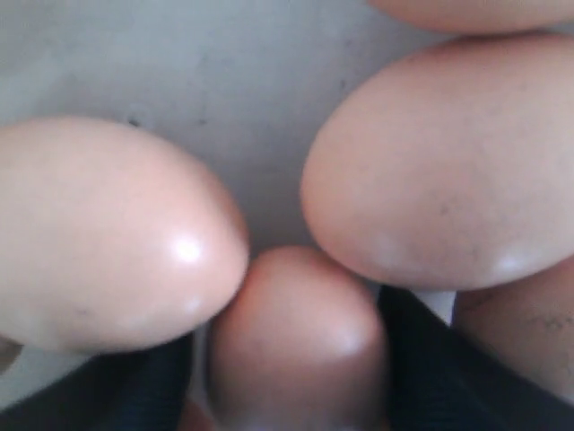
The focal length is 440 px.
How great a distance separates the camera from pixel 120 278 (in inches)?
2.48

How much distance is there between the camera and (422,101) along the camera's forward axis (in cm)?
6.5

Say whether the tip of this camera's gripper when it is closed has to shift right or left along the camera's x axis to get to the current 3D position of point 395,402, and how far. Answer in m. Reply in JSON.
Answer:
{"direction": "right", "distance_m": 0.021}

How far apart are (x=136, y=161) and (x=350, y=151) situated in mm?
33

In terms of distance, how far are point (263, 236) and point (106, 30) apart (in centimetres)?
5.9

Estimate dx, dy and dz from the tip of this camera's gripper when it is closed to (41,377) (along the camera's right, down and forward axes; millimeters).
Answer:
(-75, 24, 18)

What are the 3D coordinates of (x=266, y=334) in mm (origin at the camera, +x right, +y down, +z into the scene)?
(-3, 23, 75)

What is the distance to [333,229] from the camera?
2.83 inches

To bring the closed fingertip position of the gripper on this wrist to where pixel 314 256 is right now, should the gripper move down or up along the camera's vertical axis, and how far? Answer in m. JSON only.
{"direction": "up", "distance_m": 0.020}

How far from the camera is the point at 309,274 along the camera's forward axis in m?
0.08

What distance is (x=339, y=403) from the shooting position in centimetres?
7.5

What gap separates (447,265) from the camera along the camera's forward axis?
6.8cm

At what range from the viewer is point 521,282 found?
0.08 meters

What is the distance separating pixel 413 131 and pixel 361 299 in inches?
1.33

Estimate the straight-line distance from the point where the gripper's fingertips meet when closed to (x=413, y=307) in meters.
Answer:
0.04

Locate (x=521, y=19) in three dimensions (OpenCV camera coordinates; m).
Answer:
(0.032, -0.024, 0.060)

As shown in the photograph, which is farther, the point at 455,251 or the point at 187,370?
the point at 187,370

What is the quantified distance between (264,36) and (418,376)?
0.07 meters

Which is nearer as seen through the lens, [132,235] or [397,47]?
[132,235]

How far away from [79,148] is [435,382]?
6.7cm

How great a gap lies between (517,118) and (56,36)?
0.09m

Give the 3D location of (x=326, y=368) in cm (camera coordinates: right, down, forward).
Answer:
(0.7, 2.9, 7.4)

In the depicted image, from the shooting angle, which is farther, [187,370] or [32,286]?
[187,370]

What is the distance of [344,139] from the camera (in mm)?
71

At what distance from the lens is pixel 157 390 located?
0.241ft
